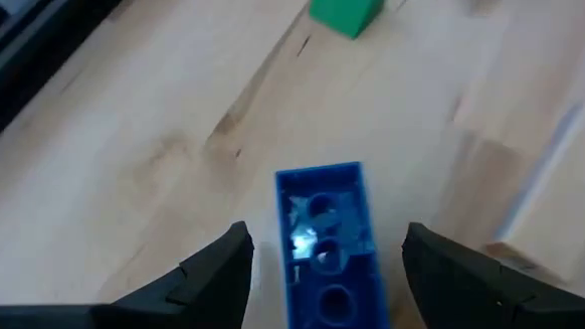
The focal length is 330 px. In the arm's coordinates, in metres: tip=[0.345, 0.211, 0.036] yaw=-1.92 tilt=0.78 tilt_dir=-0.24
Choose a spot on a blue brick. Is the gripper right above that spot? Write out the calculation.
Blue brick: pixel (330, 256)
Spot straight below the gripper: (326, 243)
Offset right in the image ~ 0.000 m
Offset up in the image ~ -0.004 m
Image right, in the arm's axes = (cos(yaw), sin(yaw)) = (cos(-1.92), sin(-1.92)) = (-0.342, -0.940)
Image up, in the arm's axes = (-sin(yaw), cos(yaw)) = (0.940, -0.342)
Move = offset right * image right + offset up * image up = 0.000 * (-0.342, -0.940) + (-0.004) * (0.940, -0.342) = (-0.004, 0.001) m
New position = tip + move = (0.345, 0.211) + (-0.004, 0.001) = (0.341, 0.212) m
Distance to move = sqrt((-0.004)**2 + 0.001**2) = 0.004 m
Lined up (within 0.02 m)? 0.004 < 0.02, so yes
